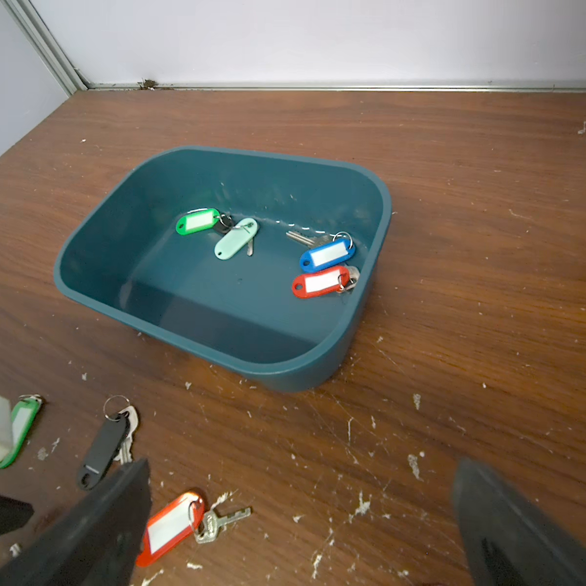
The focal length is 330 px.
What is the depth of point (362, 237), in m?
0.287
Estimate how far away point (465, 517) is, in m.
0.086
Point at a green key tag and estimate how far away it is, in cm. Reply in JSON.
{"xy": [197, 220], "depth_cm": 35.0}
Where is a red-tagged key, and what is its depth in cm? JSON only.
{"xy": [174, 523], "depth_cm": 20.3}
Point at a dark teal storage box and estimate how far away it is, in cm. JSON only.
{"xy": [226, 310], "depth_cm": 29.1}
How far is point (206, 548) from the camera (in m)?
0.198
